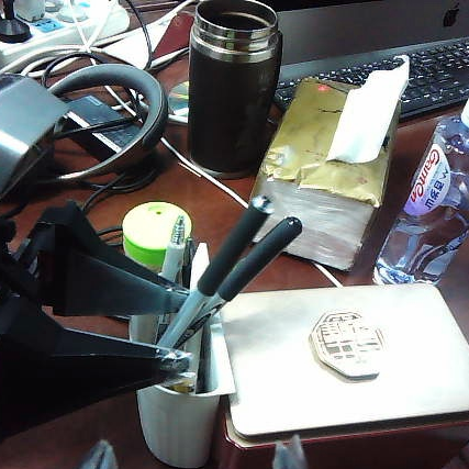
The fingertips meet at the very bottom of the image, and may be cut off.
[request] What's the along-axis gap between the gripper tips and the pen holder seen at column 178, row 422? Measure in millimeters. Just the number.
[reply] 125
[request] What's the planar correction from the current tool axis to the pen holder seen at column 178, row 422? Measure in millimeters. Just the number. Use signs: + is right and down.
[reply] (-26, 136)
